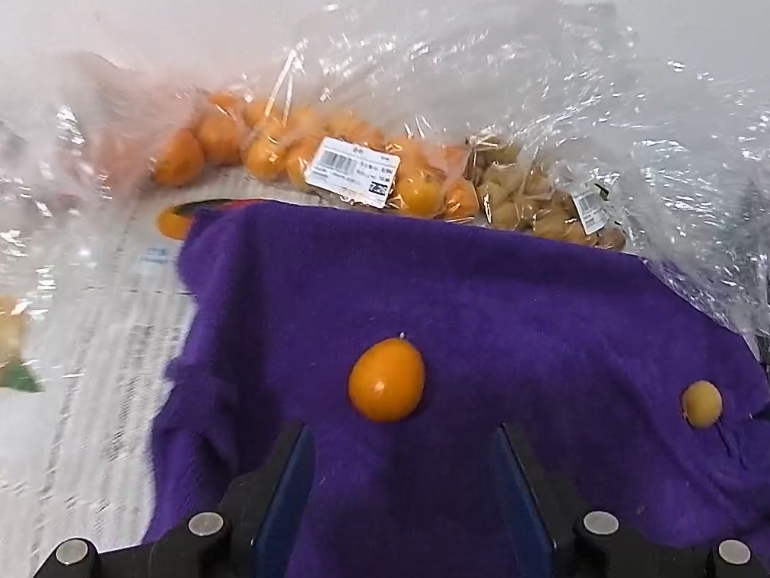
If this image were displayed mirrored, would the part of the purple towel at (564, 340) show up on the left or right half? -> left
In a per-half count of items, which half's total, left or right, does the purple towel at (564, 340) add to? -> right
